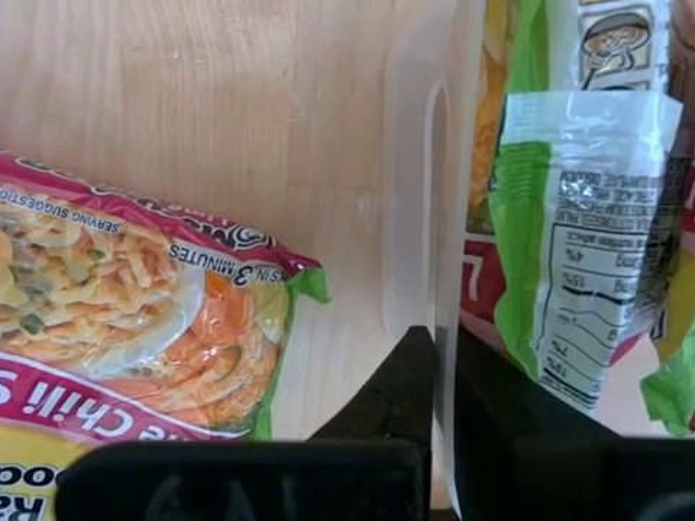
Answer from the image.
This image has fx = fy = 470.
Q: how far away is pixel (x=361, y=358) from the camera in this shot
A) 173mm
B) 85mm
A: A
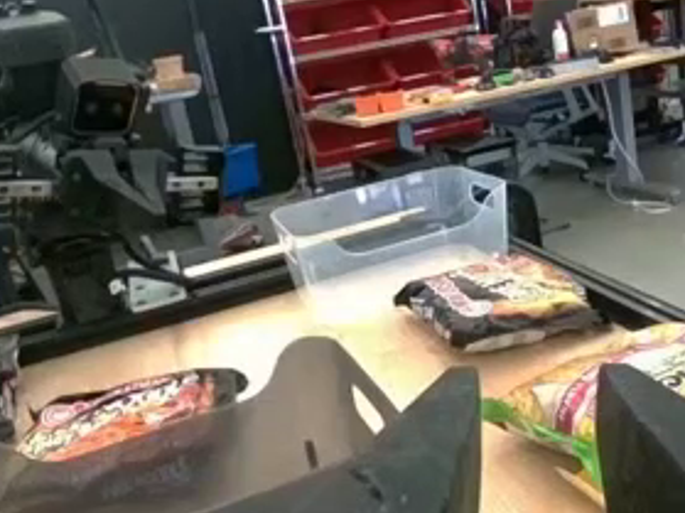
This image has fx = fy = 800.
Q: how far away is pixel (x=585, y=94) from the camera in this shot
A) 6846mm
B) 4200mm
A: B
